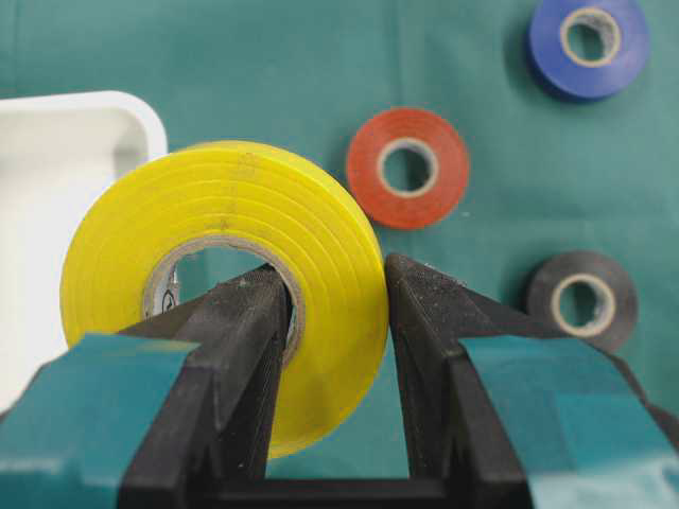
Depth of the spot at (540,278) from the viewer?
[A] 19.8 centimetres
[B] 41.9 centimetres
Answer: [B] 41.9 centimetres
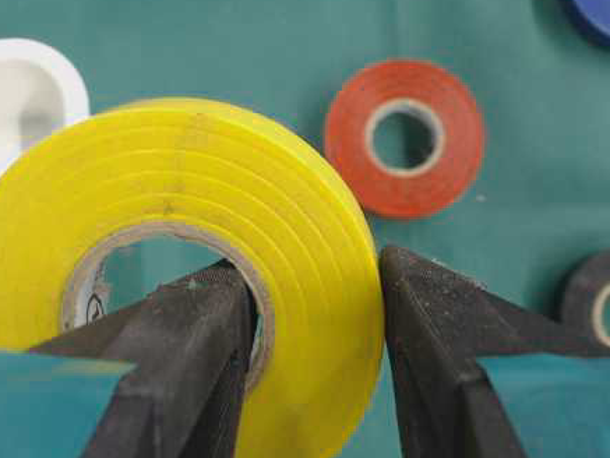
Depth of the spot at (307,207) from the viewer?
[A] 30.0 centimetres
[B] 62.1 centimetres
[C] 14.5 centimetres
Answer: [C] 14.5 centimetres
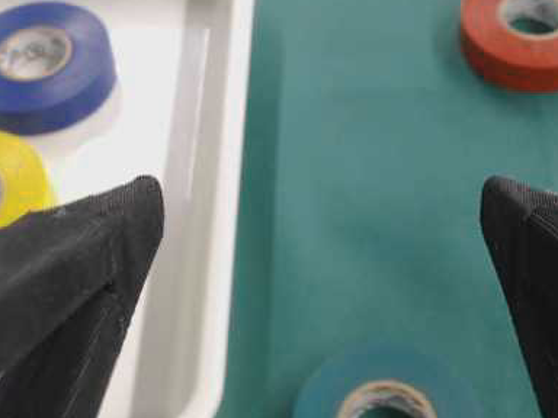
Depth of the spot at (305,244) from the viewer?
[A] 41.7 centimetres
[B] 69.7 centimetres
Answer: [A] 41.7 centimetres
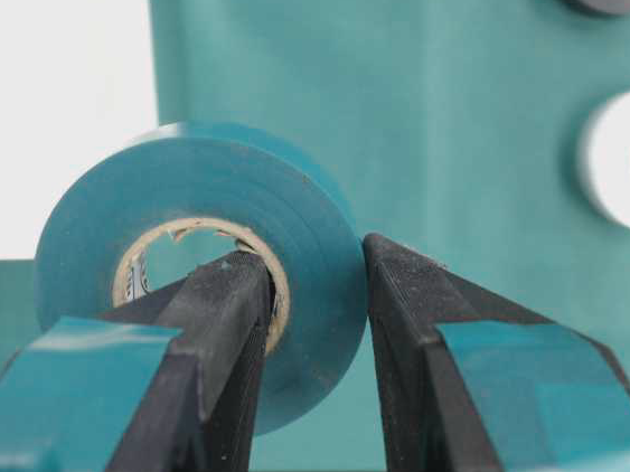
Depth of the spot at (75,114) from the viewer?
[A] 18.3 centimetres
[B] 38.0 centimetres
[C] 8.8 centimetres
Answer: [B] 38.0 centimetres
